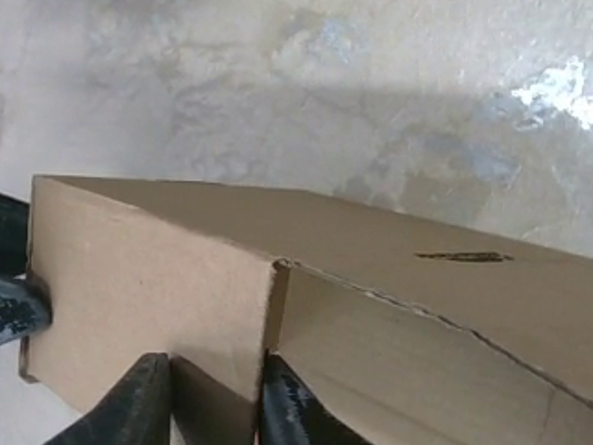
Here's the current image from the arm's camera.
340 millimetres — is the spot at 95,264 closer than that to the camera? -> Yes.
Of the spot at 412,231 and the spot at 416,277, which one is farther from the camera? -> spot at 412,231
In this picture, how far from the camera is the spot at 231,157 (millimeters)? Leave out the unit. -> 292
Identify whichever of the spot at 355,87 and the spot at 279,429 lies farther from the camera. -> spot at 355,87
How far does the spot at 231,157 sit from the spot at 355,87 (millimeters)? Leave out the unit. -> 68
